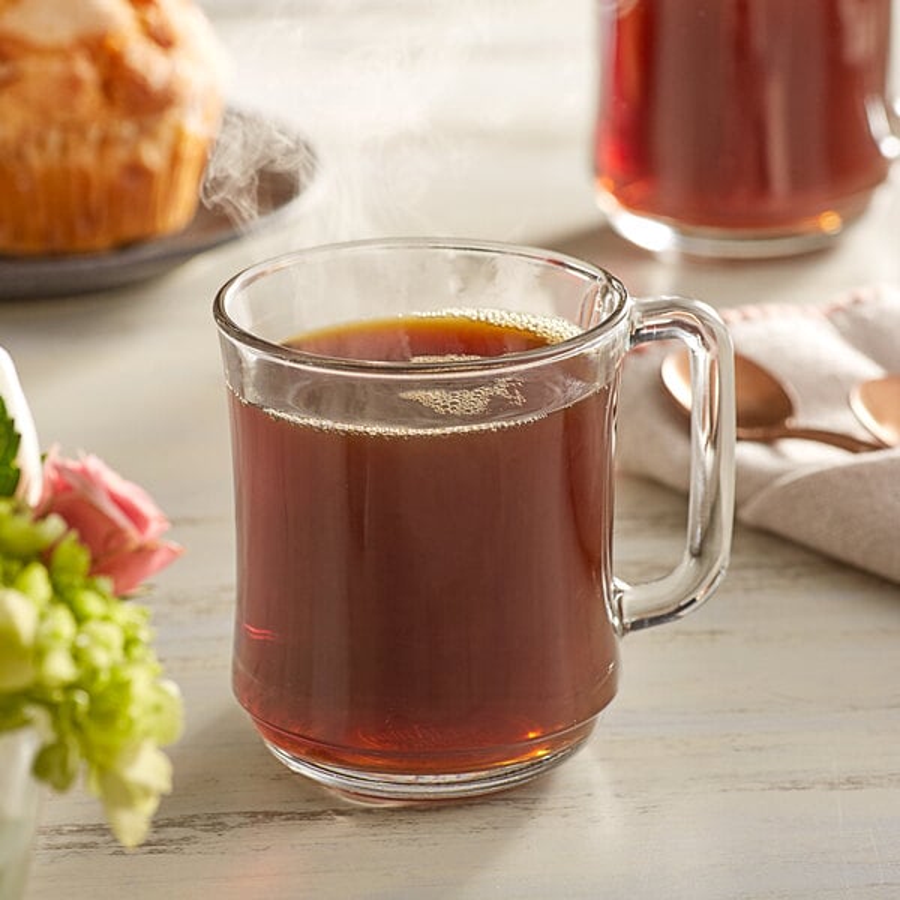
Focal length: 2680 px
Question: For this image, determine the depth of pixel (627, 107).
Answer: About 82 centimeters.

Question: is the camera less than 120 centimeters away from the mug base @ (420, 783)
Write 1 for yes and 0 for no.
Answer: 1

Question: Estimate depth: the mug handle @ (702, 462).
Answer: About 55 centimeters.

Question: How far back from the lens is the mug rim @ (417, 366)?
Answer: Looks like 49 centimeters.

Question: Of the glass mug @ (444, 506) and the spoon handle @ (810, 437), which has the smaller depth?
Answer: Looks like the glass mug.

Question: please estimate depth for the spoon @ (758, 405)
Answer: The depth is 68 centimeters.

